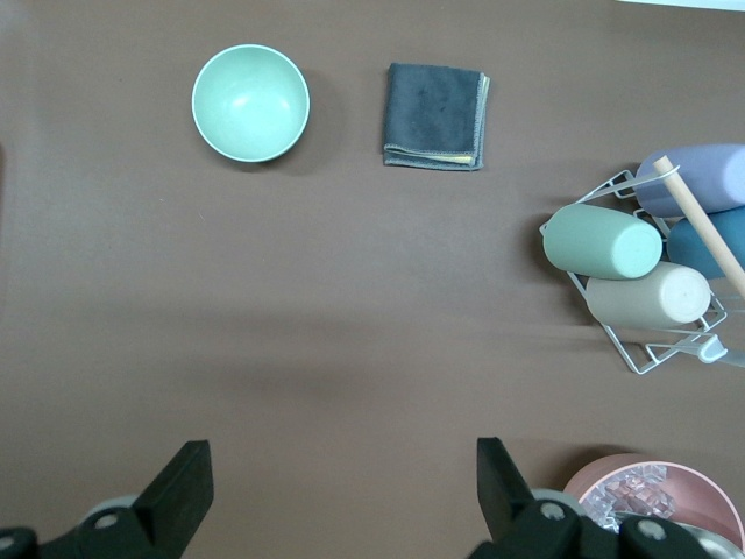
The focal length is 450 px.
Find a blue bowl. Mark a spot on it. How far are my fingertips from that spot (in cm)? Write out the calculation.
Where the fingertips would meet: pixel (345, 445), depth ≈ 16.4 cm
Blue bowl: pixel (249, 96), depth ≈ 55.3 cm
Ahead = object depth − fingertip depth = 55.3 − 16.4 = 38.9 cm
Right of the fingertips ≈ -14.4 cm
Down from the fingertips ≈ -28.8 cm
Distance = √(ahead² + right² + down²) = √(38.9² + (-14.4)² + (-28.8)²) = 50.5 cm
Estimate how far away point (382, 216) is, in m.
0.572
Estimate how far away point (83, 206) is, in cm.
57.3
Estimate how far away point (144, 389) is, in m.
0.577
